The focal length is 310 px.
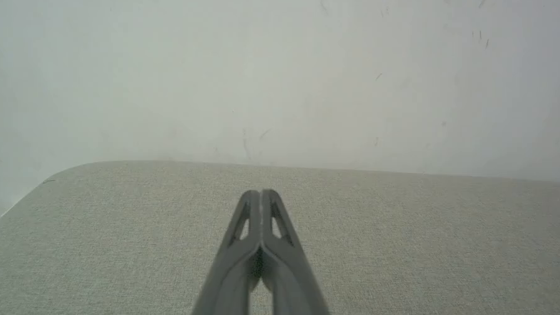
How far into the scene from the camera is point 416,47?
535mm

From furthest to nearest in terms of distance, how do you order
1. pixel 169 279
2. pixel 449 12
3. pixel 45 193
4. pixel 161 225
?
1. pixel 449 12
2. pixel 45 193
3. pixel 161 225
4. pixel 169 279

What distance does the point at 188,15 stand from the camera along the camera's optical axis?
19.32 inches

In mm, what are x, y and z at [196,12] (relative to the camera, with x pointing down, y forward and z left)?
(-234, 490, 135)

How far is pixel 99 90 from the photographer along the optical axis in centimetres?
54.3

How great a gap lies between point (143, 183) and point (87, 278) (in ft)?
0.520

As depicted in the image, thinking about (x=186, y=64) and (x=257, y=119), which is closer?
(x=186, y=64)

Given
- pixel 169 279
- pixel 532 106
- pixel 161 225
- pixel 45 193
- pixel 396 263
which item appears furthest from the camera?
pixel 532 106

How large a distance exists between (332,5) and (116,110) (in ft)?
1.399

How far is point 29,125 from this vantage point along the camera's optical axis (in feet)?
1.870

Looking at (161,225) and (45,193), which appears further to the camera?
(45,193)

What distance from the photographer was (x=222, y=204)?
36.2cm

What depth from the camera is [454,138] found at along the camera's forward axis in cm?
62.9

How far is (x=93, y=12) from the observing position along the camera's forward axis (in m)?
0.479

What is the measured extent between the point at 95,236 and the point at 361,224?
28.1 centimetres

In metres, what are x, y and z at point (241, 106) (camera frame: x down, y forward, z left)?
(-0.094, 0.574, 0.073)

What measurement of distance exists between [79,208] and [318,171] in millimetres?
316

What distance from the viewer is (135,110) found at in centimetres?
56.6

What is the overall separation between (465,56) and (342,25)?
0.231 m

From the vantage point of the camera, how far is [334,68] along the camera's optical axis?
0.546 meters

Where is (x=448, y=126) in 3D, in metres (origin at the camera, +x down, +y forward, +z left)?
(-0.060, 0.615, -0.332)

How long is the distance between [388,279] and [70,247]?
30.4 centimetres

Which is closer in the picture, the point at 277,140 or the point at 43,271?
the point at 43,271
